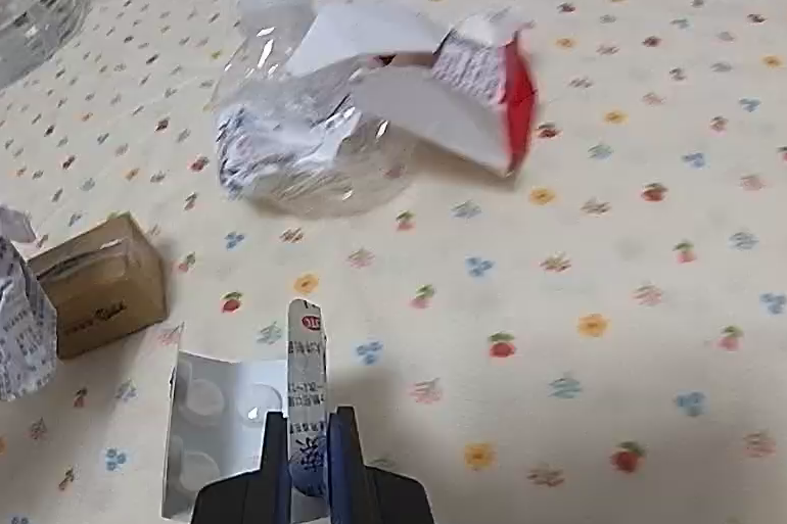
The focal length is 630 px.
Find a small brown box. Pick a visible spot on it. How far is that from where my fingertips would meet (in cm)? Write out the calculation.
Where the fingertips would meet: pixel (307, 438), depth ~ 12.9 cm
Small brown box: pixel (103, 286), depth ~ 19.6 cm
Ahead = object depth - fingertip depth = 19.6 - 12.9 = 6.7 cm
Right of the fingertips ~ -6.5 cm
Down from the fingertips ~ -3.0 cm
Straight-line distance = sqrt(ahead**2 + right**2 + down**2) = sqrt(6.7**2 + (-6.5)**2 + (-3.0)**2) = 9.8 cm
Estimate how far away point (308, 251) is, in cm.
20.8
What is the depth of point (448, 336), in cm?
17.0
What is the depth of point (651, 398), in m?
0.14
